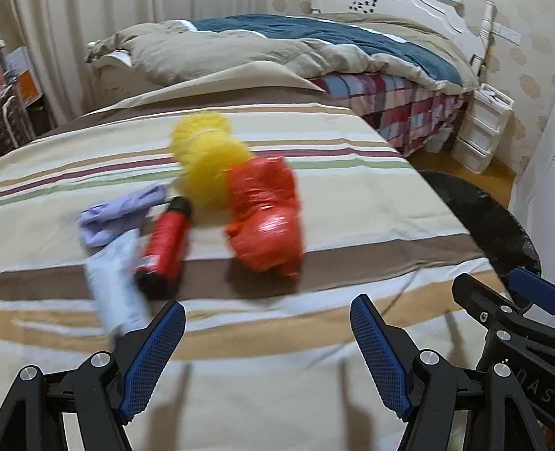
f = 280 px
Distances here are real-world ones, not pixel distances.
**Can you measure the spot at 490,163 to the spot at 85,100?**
294.5 centimetres.

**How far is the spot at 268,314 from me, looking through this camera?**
14.6 centimetres.

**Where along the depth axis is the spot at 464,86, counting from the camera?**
114.6 centimetres.

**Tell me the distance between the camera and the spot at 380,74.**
65.6 centimetres.

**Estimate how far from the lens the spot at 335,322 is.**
14.5 centimetres.

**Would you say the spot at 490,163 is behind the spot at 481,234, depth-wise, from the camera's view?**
Yes.

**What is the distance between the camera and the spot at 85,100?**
139.6 centimetres.

